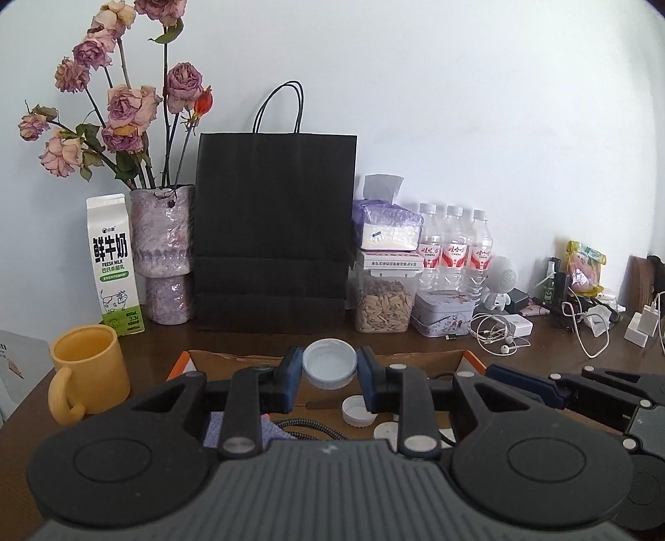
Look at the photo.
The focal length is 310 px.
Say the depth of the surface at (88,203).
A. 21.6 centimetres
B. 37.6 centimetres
B. 37.6 centimetres
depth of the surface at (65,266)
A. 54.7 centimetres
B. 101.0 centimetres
A. 54.7 centimetres
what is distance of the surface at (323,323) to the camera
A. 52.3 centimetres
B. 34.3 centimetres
A. 52.3 centimetres
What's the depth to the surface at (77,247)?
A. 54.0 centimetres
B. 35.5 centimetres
A. 54.0 centimetres
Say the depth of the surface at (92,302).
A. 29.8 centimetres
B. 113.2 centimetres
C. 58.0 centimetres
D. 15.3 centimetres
C. 58.0 centimetres
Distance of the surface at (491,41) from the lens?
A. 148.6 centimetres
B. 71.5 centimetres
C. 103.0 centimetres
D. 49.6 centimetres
D. 49.6 centimetres
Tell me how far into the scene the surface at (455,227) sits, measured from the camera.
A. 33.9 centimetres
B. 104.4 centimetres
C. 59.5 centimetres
C. 59.5 centimetres
